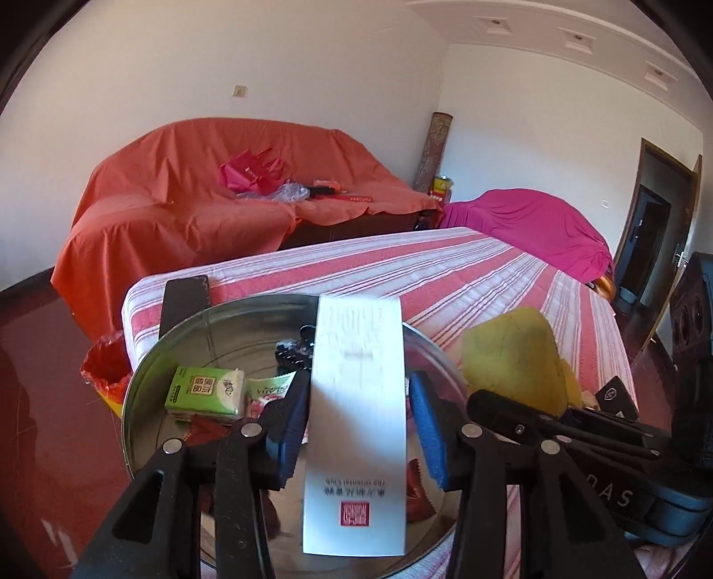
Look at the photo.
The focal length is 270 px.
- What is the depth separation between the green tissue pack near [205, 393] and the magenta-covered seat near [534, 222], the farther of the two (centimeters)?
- About 172.3 centimetres
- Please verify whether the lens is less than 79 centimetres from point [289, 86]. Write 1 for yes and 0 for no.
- 0
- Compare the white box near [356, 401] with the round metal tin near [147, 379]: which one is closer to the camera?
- The white box
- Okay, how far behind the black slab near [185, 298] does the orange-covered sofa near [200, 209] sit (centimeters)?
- About 60.9 centimetres
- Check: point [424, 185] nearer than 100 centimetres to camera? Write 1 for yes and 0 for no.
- 0
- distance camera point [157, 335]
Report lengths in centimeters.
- About 27.0 centimetres
